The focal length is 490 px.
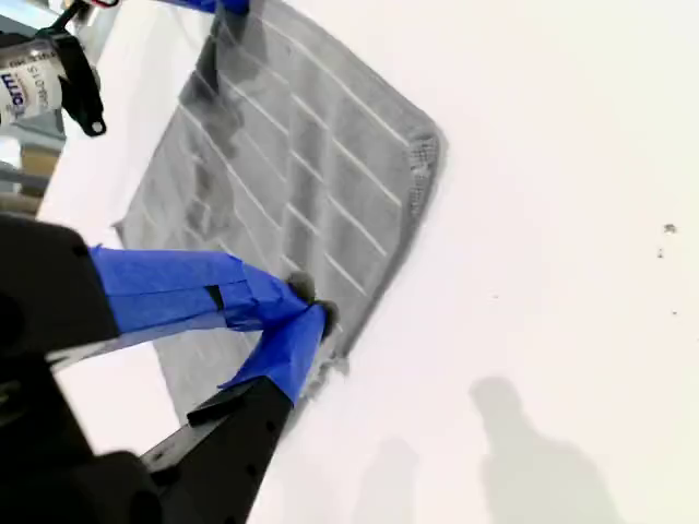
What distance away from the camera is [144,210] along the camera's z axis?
22.00 inches

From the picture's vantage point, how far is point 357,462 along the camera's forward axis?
0.876ft

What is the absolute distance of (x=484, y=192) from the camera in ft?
0.767

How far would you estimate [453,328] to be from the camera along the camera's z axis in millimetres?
236

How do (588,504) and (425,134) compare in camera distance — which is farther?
(425,134)

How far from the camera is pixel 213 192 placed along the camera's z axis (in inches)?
17.17

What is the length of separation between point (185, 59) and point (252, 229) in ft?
0.884

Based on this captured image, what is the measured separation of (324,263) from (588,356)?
161 millimetres

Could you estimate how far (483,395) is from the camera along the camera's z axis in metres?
0.221

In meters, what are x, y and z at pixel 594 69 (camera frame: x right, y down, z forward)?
(0.099, -0.079, 0.204)

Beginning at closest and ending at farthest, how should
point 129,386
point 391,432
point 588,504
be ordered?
1. point 588,504
2. point 391,432
3. point 129,386

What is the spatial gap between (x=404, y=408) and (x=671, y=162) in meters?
0.159

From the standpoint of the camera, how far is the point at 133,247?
564 mm

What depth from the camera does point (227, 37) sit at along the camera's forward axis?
440 mm

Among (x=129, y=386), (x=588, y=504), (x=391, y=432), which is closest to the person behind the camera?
(x=588, y=504)

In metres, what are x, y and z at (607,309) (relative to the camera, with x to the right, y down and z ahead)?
(0.097, 0.018, 0.189)

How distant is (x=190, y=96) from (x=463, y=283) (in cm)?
37.6

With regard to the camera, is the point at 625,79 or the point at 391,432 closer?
the point at 625,79

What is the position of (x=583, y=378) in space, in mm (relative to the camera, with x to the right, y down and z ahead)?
(89, 45, 192)

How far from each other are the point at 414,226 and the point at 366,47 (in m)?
0.130

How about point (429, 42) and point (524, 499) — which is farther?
point (429, 42)

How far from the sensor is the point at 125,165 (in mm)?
632

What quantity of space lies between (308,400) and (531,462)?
142mm
